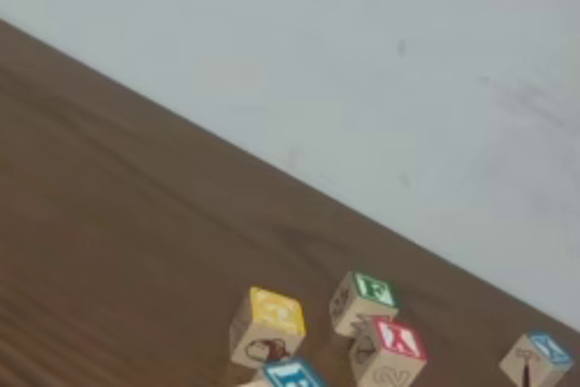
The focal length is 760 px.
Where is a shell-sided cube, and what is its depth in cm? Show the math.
Position in the image: (388, 348)
Endpoints: (351, 346), (421, 369)
Size in pixels = √((421 - 351)² + (369 - 346)²) = 74 px
Physical size ≈ 4.2 cm
Depth = focal length · physical size / size in pixels = 760 · 4.2 / 74 = 43.1 cm
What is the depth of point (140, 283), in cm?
41.6
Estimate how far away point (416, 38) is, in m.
0.56
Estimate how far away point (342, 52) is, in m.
0.58
